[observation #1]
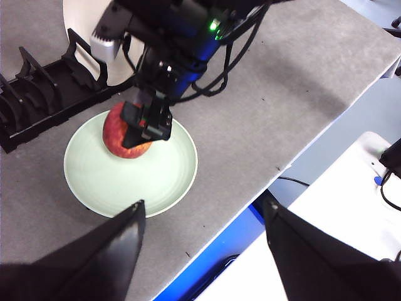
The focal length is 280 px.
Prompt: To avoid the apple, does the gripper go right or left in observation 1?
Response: right

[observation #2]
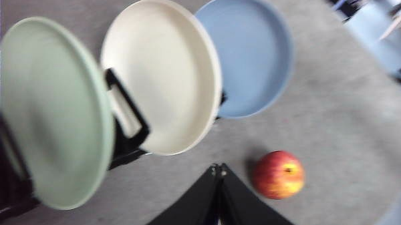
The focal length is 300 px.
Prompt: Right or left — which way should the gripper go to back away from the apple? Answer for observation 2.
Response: left

